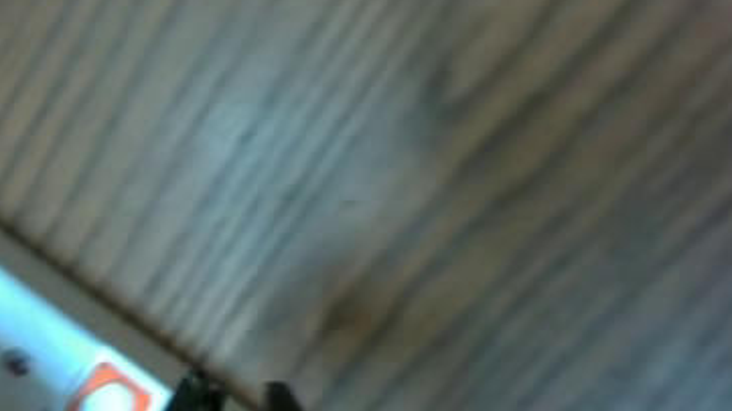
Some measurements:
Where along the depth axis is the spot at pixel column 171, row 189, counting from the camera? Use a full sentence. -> The camera is separated from the spot at pixel column 171, row 189 by 16.0 cm.
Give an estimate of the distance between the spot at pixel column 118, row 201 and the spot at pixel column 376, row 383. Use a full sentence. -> The straight-line distance between the spot at pixel column 118, row 201 and the spot at pixel column 376, row 383 is 7.8 cm.
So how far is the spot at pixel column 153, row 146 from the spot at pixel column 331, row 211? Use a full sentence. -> The spot at pixel column 153, row 146 and the spot at pixel column 331, row 211 are 4.7 cm apart.
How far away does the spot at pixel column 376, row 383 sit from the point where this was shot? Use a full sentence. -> Seen from the camera, the spot at pixel column 376, row 383 lies at a depth of 16.2 cm.
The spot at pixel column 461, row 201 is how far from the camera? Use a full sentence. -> From the viewpoint of this photo, the spot at pixel column 461, row 201 is 15.7 cm away.
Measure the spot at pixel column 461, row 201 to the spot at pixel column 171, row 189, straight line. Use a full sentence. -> The segment joining the spot at pixel column 461, row 201 and the spot at pixel column 171, row 189 has a length of 7.0 cm.
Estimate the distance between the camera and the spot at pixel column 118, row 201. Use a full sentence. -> As far as I can tell, the spot at pixel column 118, row 201 is 16.1 cm from the camera.
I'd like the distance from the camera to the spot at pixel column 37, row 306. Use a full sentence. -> The image puts the spot at pixel column 37, row 306 at a depth of 14.4 cm.
